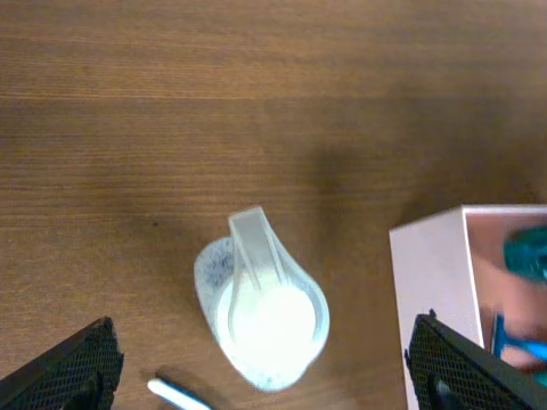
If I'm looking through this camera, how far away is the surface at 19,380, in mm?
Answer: 63 mm
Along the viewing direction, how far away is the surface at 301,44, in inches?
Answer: 14.1 in
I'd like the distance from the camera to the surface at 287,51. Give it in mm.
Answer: 353 mm
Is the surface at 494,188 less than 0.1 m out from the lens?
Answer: no
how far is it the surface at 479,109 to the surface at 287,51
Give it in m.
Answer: 0.204 m
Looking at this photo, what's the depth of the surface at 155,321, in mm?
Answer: 274 mm
